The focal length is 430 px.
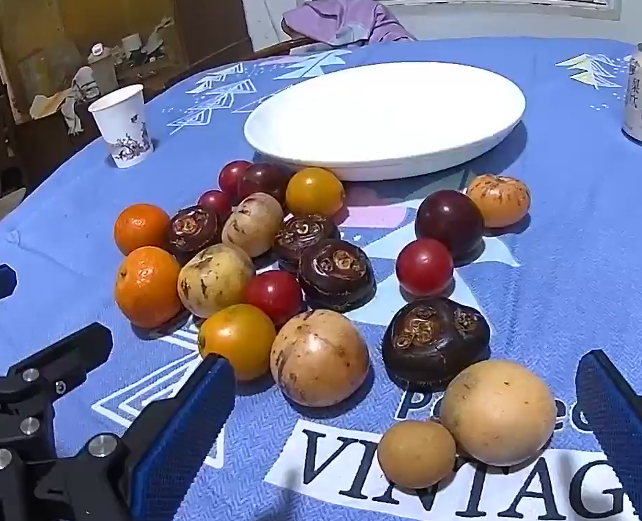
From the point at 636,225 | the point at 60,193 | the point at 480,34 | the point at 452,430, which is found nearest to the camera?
the point at 452,430

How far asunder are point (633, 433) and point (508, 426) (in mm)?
68

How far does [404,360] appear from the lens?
17.6 centimetres

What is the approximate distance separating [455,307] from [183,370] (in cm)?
14.5

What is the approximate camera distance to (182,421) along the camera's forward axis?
3.29 inches

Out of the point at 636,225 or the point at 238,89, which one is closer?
the point at 636,225

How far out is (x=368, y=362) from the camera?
0.598ft

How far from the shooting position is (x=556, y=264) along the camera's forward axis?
214 millimetres

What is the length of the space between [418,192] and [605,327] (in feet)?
0.543

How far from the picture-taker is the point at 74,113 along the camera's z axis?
1.319m

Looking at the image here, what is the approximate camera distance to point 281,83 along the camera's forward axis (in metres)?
0.590

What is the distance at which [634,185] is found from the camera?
9.95 inches

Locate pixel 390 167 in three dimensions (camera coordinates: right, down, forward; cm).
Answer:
(4.6, -6.2, 27.8)

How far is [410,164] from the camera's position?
0.902 ft

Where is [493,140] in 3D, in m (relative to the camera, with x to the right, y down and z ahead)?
(0.123, -0.088, 0.281)

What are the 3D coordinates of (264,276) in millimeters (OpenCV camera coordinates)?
(-30, 8, 224)

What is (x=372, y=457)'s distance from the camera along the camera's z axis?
0.160m

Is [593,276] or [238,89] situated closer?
[593,276]

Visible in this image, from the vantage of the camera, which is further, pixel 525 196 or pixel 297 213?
pixel 297 213

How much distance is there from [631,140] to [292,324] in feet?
1.131

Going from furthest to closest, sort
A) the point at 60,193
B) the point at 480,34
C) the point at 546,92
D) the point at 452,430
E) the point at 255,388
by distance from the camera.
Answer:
the point at 480,34, the point at 60,193, the point at 546,92, the point at 255,388, the point at 452,430

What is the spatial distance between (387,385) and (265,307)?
7.2 cm

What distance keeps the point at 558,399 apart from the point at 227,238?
0.689 ft
